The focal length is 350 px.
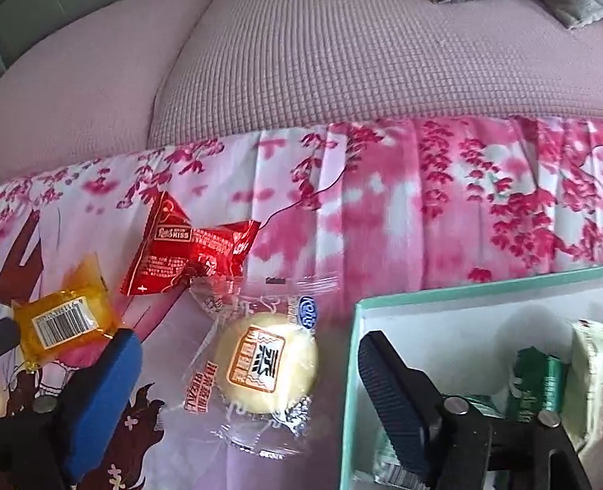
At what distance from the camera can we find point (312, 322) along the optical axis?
18.6 cm

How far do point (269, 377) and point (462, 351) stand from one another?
112 millimetres

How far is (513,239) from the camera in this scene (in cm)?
20.6

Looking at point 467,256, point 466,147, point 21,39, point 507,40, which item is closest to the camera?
point 467,256

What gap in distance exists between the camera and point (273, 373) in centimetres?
16.5

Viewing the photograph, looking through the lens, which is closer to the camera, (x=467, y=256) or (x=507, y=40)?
(x=467, y=256)

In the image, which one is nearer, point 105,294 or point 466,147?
point 105,294

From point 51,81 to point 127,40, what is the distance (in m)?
0.168

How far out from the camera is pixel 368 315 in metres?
0.197

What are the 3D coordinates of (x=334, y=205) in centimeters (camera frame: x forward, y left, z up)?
(24.3, -2.3, 2.7)

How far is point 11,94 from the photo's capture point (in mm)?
518

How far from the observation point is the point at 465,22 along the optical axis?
0.290 m

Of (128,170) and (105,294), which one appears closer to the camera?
(105,294)

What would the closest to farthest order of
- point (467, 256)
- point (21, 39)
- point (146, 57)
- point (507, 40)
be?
1. point (467, 256)
2. point (507, 40)
3. point (146, 57)
4. point (21, 39)

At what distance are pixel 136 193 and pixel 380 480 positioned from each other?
0.940ft

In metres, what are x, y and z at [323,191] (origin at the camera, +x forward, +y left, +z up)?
(0.250, -0.016, 0.038)

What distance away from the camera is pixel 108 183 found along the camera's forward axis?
0.990ft

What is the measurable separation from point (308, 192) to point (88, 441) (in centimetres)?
21.4

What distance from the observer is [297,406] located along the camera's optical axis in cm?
17.2

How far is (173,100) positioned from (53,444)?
1.277 feet

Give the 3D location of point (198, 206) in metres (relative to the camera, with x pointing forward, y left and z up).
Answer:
(0.264, 0.080, 0.030)

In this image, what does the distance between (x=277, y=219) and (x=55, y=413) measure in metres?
0.198

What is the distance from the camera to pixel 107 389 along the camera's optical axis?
0.271 ft
